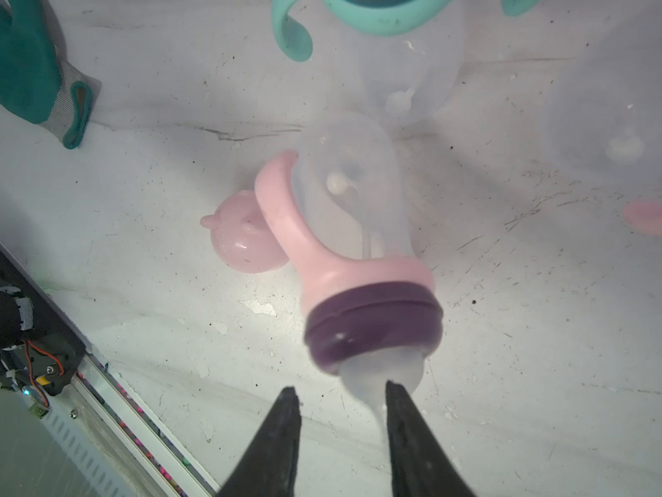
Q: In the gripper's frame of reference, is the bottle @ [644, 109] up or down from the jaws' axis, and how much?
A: 7.9 centimeters up
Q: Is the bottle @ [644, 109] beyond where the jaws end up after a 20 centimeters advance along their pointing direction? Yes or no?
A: no
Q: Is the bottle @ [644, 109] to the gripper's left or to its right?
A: right
